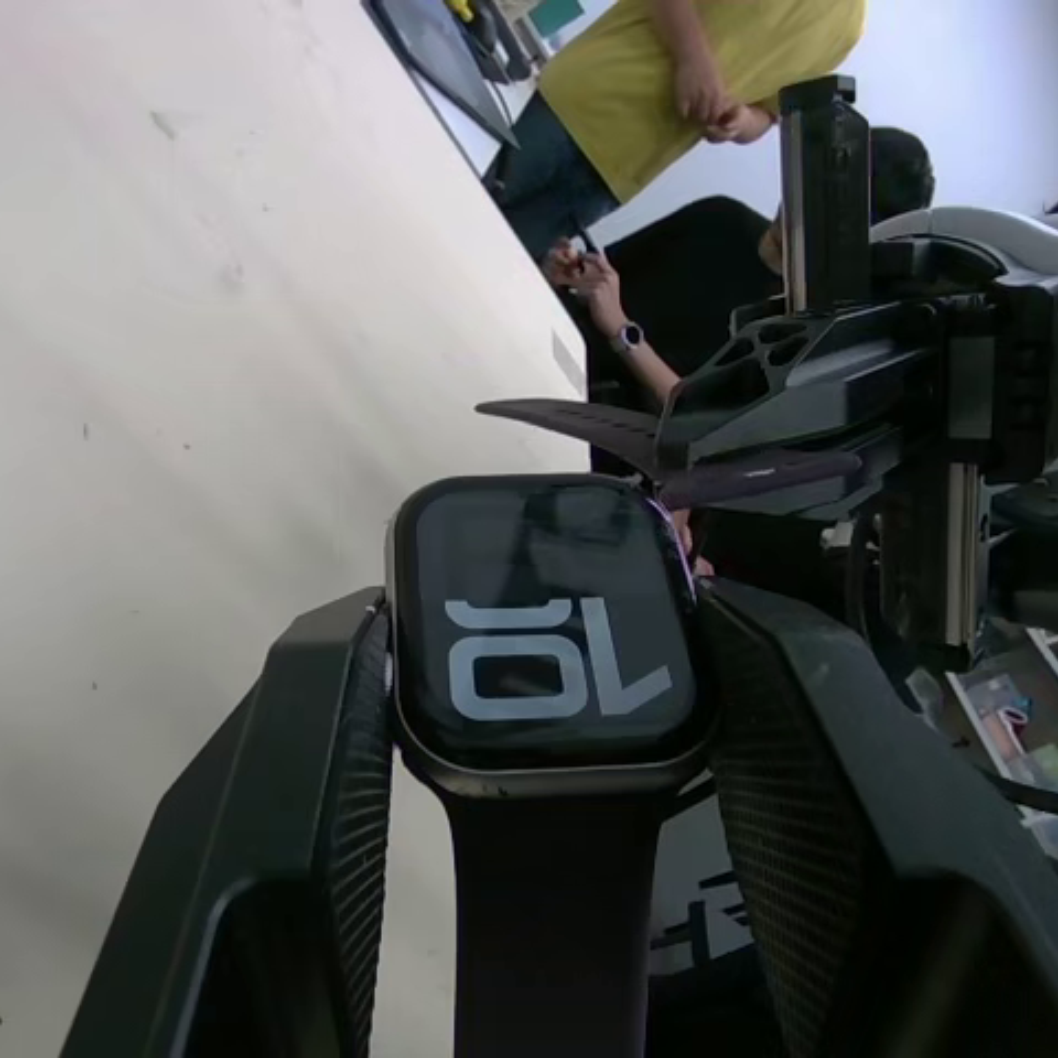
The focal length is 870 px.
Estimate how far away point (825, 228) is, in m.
0.169
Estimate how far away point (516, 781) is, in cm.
8.5
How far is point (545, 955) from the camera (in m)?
0.087
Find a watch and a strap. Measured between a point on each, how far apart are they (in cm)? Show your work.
Watch: pixel (543, 635), depth ~ 9.3 cm
Strap: pixel (549, 924), depth ~ 8.7 cm
Offset in the image plane ~ 2.9 cm
Depth offset = 9.3 - 8.7 = 0.6 cm
Distance = sqrt(offset in the image plane**2 + depth offset**2) = sqrt(2.9**2 + 0.6**2) = 3.0 cm
